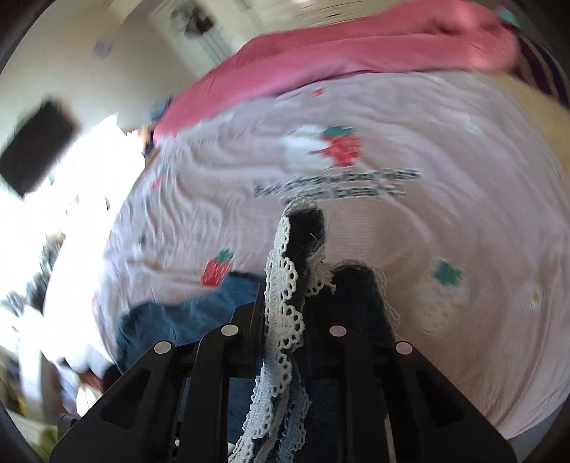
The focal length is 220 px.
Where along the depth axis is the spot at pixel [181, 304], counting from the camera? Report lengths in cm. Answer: Around 30.0 cm
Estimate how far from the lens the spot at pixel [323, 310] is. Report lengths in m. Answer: Around 0.088 m
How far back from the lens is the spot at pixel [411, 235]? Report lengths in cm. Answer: Around 22.0 cm
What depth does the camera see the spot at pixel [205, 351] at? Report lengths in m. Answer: Around 0.063 m
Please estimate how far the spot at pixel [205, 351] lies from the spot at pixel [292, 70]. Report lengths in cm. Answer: Around 67.4 cm
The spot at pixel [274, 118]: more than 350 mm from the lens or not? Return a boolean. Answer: True
